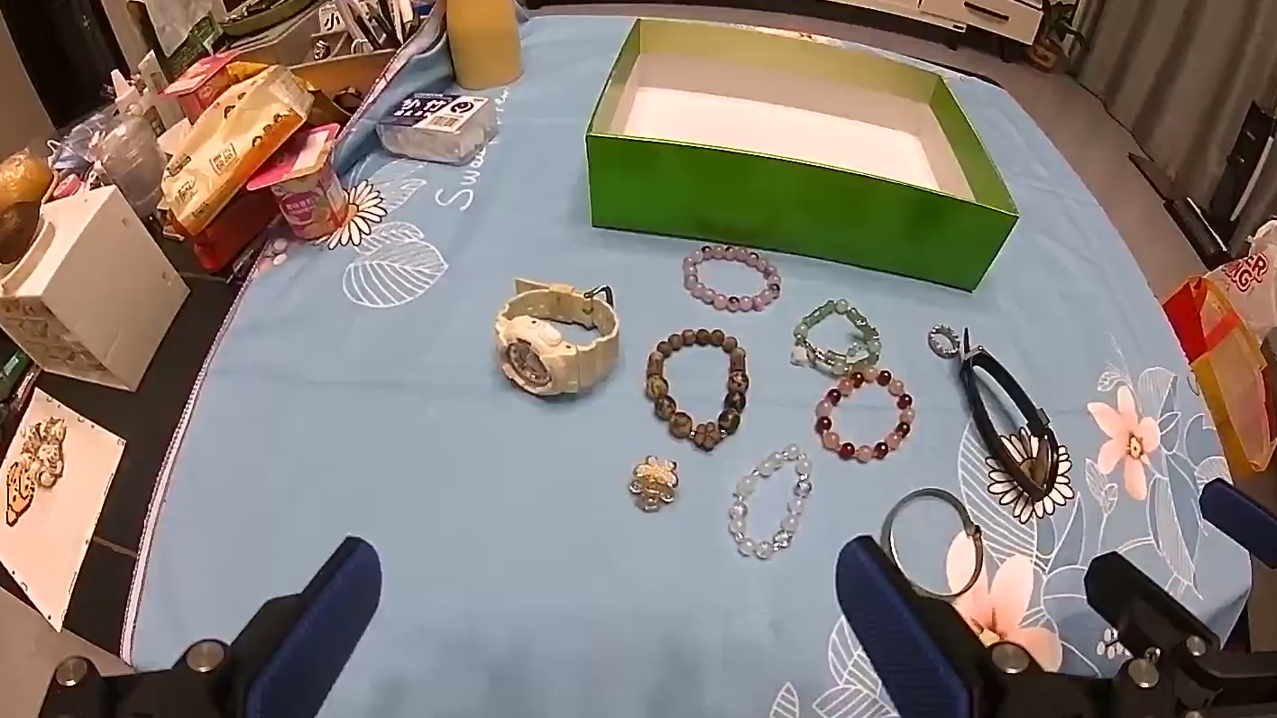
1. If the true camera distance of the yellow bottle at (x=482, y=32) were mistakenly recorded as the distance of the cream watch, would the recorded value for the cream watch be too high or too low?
too high
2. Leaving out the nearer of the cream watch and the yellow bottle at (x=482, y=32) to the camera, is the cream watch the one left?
no
